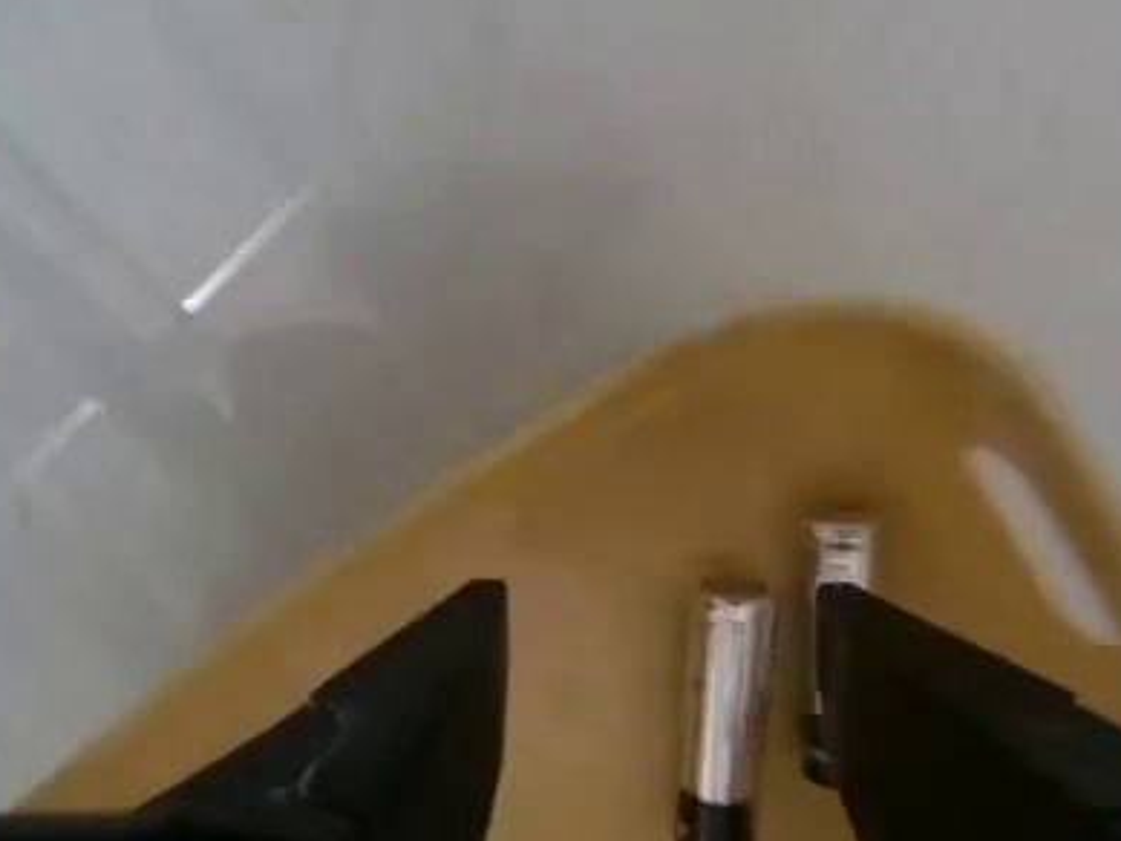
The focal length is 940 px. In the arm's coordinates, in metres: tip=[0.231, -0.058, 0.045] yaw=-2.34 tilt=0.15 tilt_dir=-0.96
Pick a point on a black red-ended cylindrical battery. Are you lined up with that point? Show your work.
Black red-ended cylindrical battery: at (730, 626)
Spot straight below the gripper: (622, 495)
Error right in the image ~ 0.017 m
Error up in the image ~ -0.019 m
Image right, in the arm's axes = (cos(yaw), sin(yaw)) = (cos(-2.34), sin(-2.34)) = (-0.696, -0.718)
Image up, in the arm's axes = (-sin(yaw), cos(yaw)) = (0.718, -0.696)
Move = error right * image right + error up * image up = 0.017 * (-0.696, -0.718) + (-0.019) * (0.718, -0.696) = (-0.025, 0.001) m
Goal = tip + move = (0.231, -0.058) + (-0.025, 0.001) = (0.206, -0.057) m
Length of the move = sqrt((-0.025)**2 + 0.001**2) = 0.025 m
Lined up (within 0.02 m)? 0.025 >= 0.02, so no
